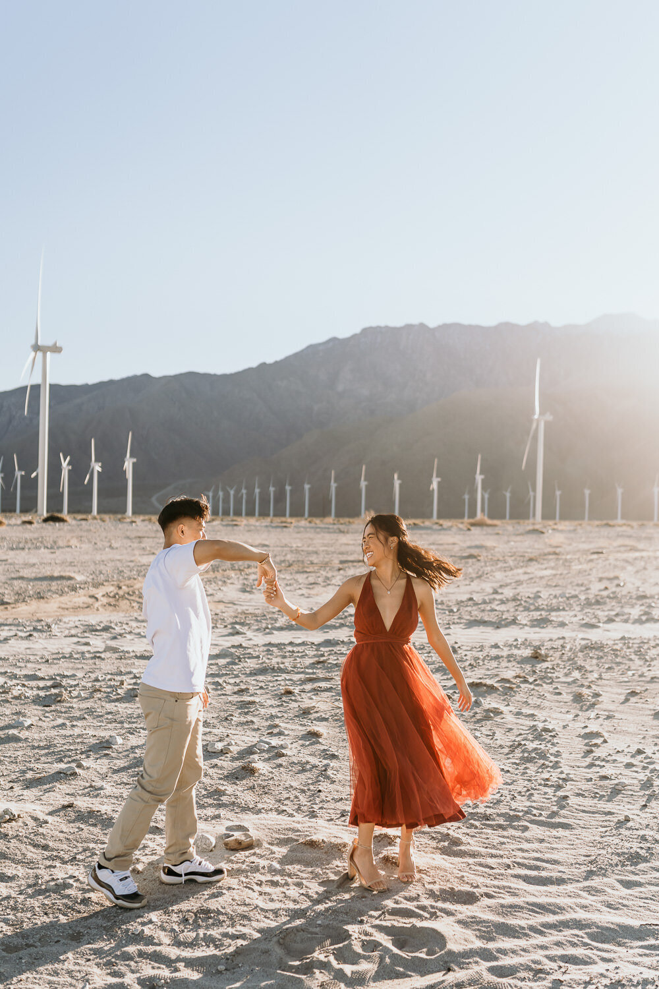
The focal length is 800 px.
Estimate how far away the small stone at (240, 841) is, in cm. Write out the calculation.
Edges: (223, 842), (254, 840)
Real size ~ 18.7 cm
Apparent size = sqrt((254 - 223)**2 + (842 - 840)**2) = 31 px
Distance from the camera = focal length * real size / apparent size = 800 * 18.7 / 31 = 482.6 cm
